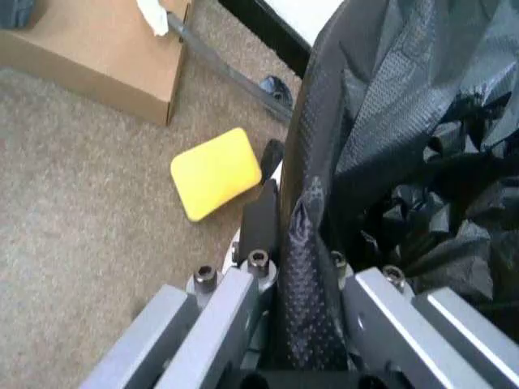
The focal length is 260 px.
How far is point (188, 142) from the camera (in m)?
0.367
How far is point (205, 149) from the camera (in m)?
0.356
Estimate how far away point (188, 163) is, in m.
0.346
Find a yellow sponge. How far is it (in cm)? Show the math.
Position in the image: (215, 173)
Endpoints: (177, 192), (254, 156)
Apparent size = √((254 − 177)² + (192 − 156)²) = 85 px
Actual size ≈ 11.5 cm
Depth = focal length × actual size / apparent size = 260 × 11.5 / 85 = 35.2 cm
